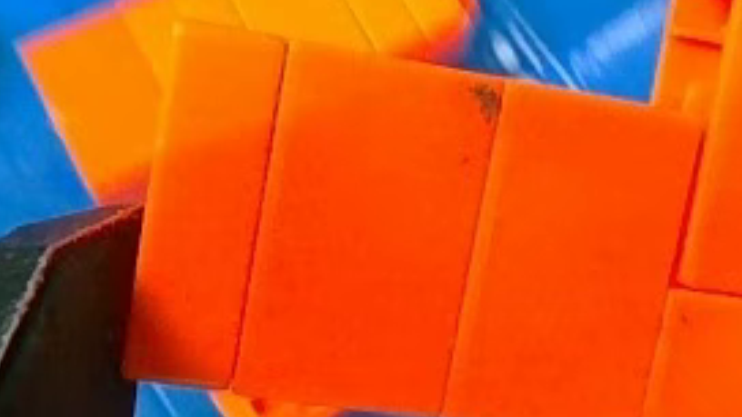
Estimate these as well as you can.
Would taping a card over the right half of the image leave the small orange block located at (211, 156) mostly uncovered?
Answer:
Yes
Suppose a bug flipped the camera feed horizontally. Would the long orange block located at (587, 173) then show up to the left or right of the small orange block located at (211, 156)?
Answer:
Left
